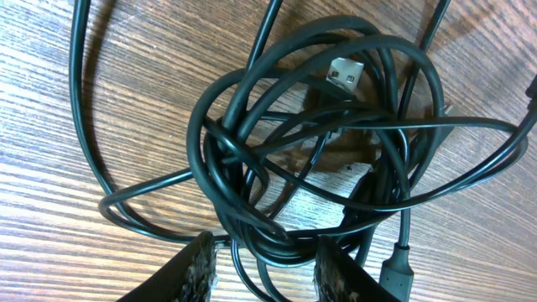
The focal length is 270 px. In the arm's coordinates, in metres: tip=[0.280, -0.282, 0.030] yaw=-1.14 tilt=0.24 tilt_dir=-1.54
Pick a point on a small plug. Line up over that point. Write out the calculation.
Small plug: pixel (396, 279)
Spot straight below the gripper: (262, 232)
Error right in the image: about 0.065 m
Error up in the image: about -0.041 m
Image right, in the arm's axes = (cos(yaw), sin(yaw)) = (cos(-1.14), sin(-1.14)) = (0.418, -0.909)
Image up, in the arm's axes = (-sin(yaw), cos(yaw)) = (0.909, 0.418)
Move = error right * image right + error up * image up = 0.065 * (0.418, -0.909) + (-0.041) * (0.909, 0.418) = (-0.010, -0.076) m
Goal = tip + move = (0.280, -0.282) + (-0.010, -0.076) = (0.270, -0.358) m
Distance to move = sqrt((-0.010)^2 + (-0.076)^2) = 0.077 m
Lined up to begin with (within 0.02 m)? 0.077 >= 0.02, so no
